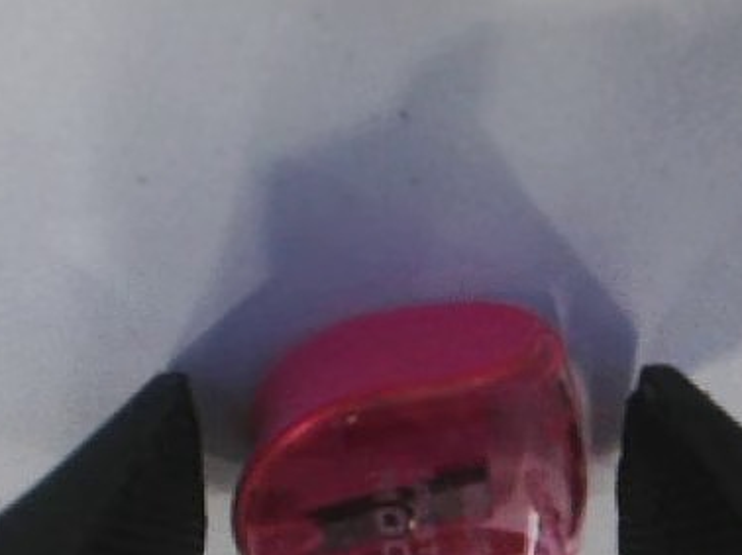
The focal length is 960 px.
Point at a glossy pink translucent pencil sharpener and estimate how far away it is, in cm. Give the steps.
Location: (415, 487)
Edge pixels: (239, 485), (583, 458)
Span in the image = sqrt((583 - 239)^2 + (485 - 458)^2) = 345 px
Real span: about 4.0 cm
Depth = focal length * real span / span in the image = 960 * 4.0 / 345 = 11.1 cm
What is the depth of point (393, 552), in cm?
11.1
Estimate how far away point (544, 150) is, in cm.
10.9
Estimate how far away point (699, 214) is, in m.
0.113
